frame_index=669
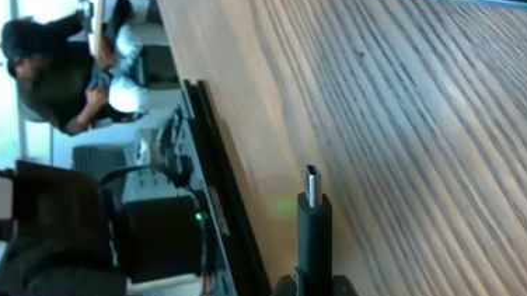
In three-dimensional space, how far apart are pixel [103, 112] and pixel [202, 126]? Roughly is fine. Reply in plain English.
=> About 233 cm, straight-line.
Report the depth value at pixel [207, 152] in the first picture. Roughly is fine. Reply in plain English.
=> Its depth is about 39 cm.
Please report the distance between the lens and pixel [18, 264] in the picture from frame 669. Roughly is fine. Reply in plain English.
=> 28 cm from the camera.
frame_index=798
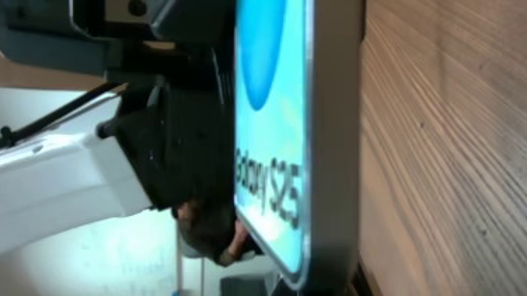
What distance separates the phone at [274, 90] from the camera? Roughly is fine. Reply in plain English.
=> Roughly 8 cm from the viewpoint.
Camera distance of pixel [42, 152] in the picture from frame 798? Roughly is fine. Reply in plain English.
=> Looks like 25 cm.
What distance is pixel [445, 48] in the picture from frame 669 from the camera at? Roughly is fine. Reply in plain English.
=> That's 17 cm.
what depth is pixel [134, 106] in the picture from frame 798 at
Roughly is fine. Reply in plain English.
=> Depth: 25 cm.
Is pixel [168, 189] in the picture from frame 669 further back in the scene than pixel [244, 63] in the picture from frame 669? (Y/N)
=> Y.
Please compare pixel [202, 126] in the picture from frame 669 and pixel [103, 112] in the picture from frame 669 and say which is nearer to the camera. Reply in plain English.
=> The nearer one is pixel [202, 126] in the picture from frame 669.
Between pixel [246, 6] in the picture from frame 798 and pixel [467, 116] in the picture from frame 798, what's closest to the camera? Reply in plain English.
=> That's pixel [246, 6] in the picture from frame 798.
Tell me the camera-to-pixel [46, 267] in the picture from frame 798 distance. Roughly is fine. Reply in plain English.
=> I'd estimate 361 cm.
